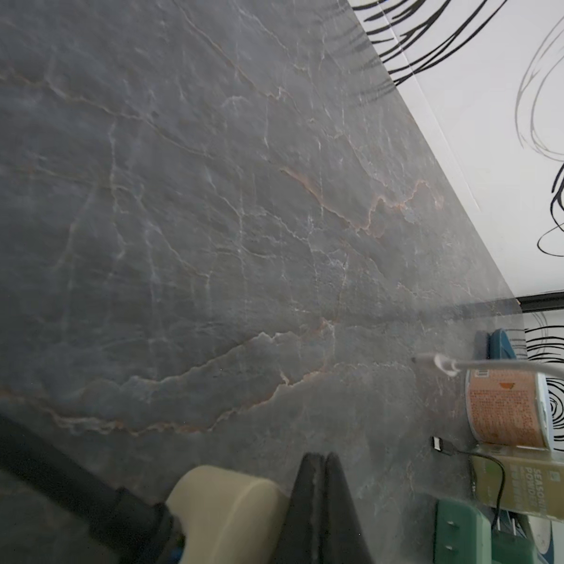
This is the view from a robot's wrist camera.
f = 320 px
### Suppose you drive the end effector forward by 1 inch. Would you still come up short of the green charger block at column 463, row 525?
Yep.

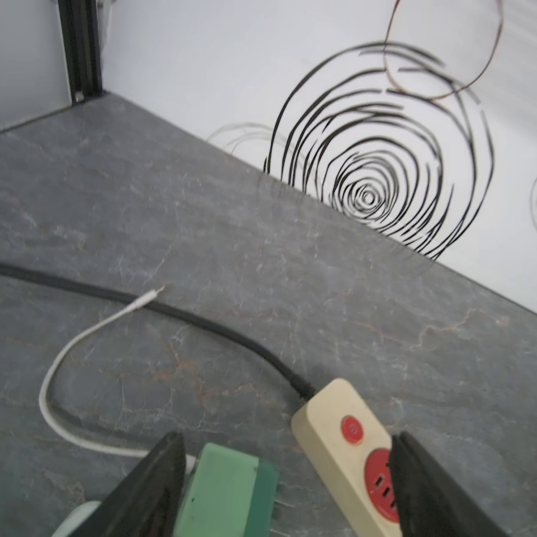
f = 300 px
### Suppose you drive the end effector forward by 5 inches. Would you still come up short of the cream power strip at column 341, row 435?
Nope.

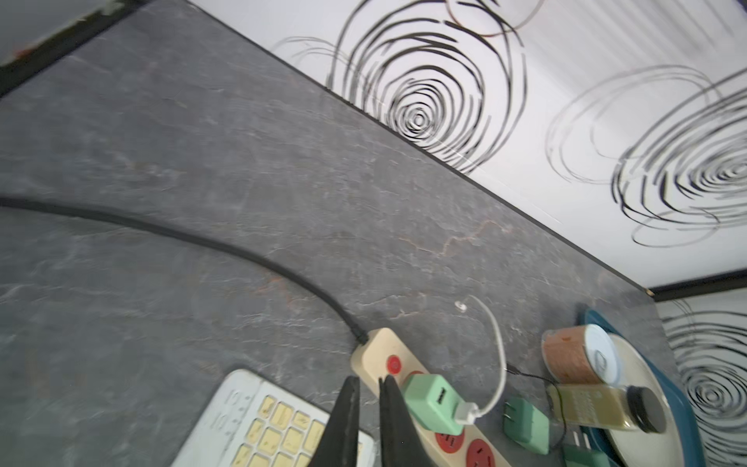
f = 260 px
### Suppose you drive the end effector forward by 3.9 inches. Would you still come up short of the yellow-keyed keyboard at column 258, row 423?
Nope.

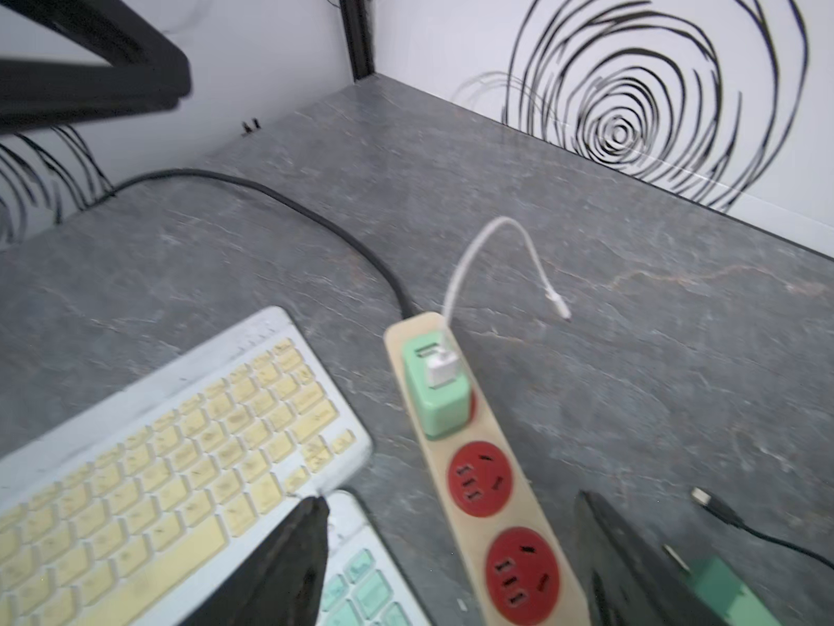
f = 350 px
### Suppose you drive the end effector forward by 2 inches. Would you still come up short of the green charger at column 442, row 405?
Yep.

